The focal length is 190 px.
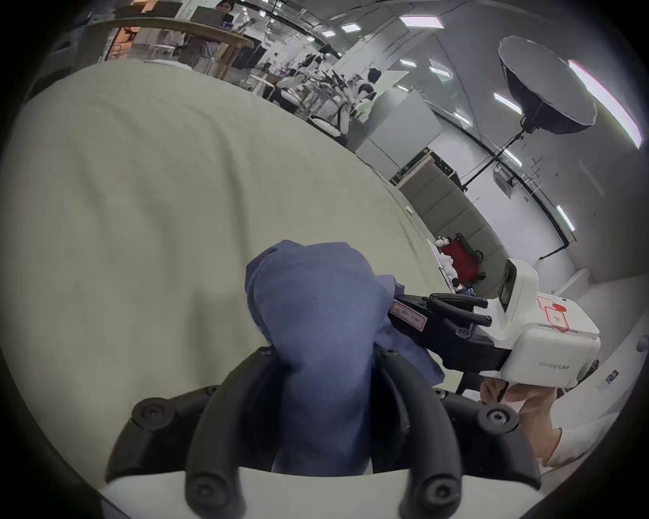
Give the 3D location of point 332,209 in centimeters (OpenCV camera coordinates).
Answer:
(1.5, -9.5, 35.6)

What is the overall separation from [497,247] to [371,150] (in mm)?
2806

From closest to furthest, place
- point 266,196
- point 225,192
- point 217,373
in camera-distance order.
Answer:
1. point 217,373
2. point 225,192
3. point 266,196

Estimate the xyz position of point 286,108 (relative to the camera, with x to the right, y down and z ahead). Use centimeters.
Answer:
(-66.3, -260.9, 265.5)

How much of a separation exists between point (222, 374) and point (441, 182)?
57.67 inches

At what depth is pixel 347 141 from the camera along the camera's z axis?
2.698 meters

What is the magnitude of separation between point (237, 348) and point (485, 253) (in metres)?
1.229

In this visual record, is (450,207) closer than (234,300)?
No

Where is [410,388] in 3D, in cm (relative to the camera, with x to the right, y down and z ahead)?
(3.4, 5.1, 6.1)

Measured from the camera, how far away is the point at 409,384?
2.48 inches

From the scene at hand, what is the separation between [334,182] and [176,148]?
0.355 m

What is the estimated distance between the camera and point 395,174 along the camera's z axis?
336.5 centimetres

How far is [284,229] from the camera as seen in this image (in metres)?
0.232

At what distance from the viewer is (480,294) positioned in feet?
2.780

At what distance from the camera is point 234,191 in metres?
0.211

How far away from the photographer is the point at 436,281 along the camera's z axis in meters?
0.580

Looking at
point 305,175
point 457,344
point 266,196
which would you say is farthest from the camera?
point 305,175

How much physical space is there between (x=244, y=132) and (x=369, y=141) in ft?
10.367

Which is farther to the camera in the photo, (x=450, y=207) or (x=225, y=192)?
(x=450, y=207)

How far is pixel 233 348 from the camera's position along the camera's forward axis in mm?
120

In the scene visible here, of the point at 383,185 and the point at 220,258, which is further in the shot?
the point at 383,185

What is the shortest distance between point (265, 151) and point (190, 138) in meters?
0.151

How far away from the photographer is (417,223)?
3.229 ft
